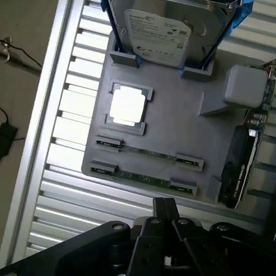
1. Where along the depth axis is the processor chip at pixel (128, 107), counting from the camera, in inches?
about 11.7 inches
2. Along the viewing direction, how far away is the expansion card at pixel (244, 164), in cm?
about 23.3 centimetres
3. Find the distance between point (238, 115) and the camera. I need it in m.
about 0.302 metres
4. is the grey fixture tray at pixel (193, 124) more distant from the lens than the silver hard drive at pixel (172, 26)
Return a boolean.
true
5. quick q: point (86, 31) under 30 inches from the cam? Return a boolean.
true
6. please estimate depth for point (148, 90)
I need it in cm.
about 29.9 centimetres
